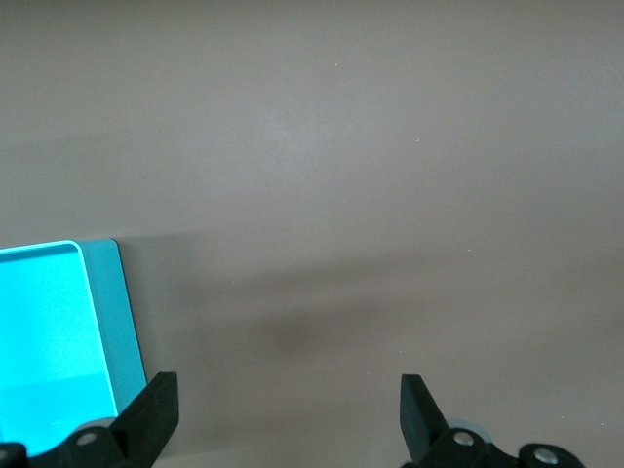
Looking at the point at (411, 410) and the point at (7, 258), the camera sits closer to the point at (411, 410).
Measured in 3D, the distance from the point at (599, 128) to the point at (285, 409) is 610mm.
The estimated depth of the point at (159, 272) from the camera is 539mm.
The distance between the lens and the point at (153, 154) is 517mm.
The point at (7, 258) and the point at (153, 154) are 256mm apart.
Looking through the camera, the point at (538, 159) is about 531mm away.
